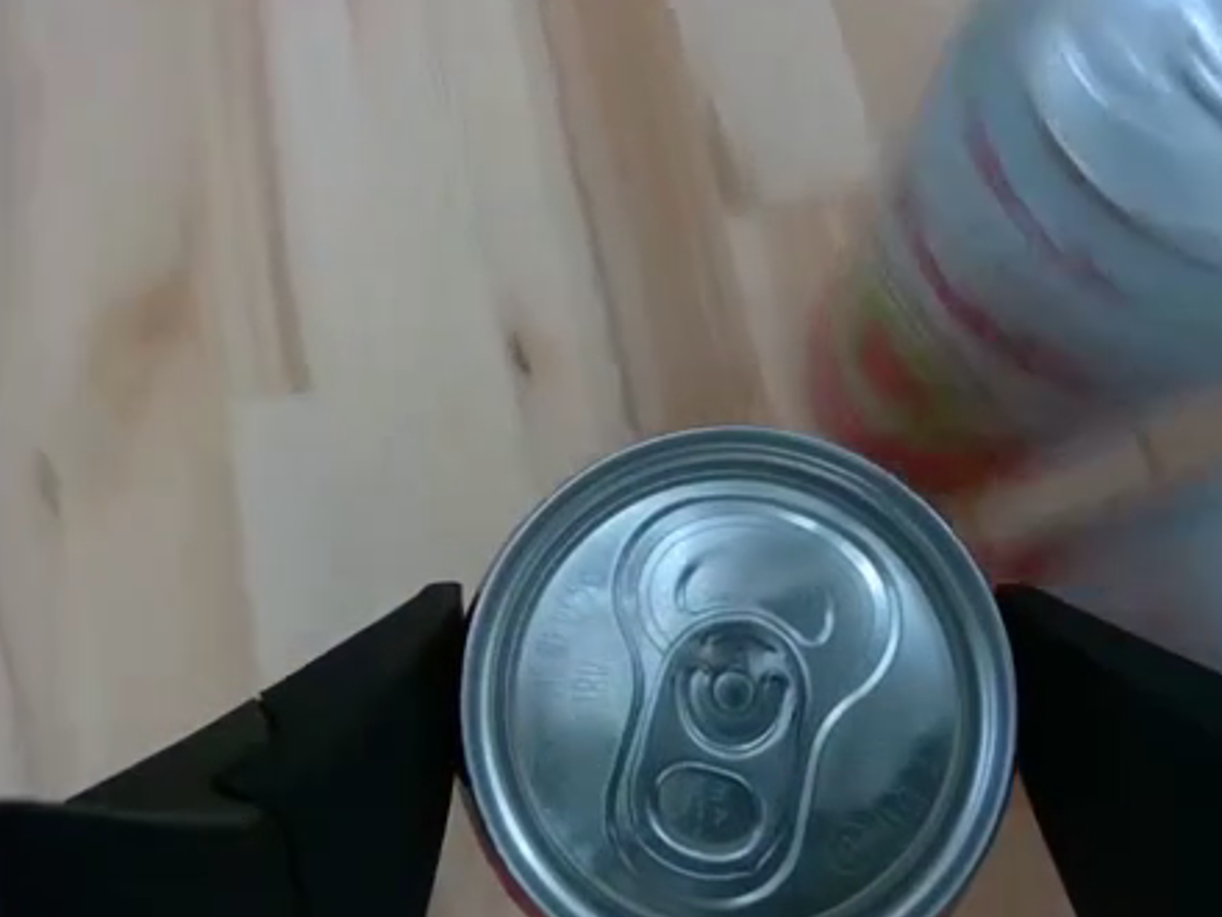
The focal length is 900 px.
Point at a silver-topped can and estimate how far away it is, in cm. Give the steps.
Position in the image: (737, 668)
Opposite edges: (465, 694), (1012, 694)
Apparent span = 1012 − 465 = 547 px
Actual span ≈ 5.4 cm
Depth = focal length × actual span ÷ apparent span = 900 × 5.4 ÷ 547 = 8.9 cm
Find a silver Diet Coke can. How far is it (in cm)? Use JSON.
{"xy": [1201, 120], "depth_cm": 10.5}
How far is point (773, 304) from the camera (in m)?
0.240
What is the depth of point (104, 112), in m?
0.256
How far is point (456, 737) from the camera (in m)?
0.096
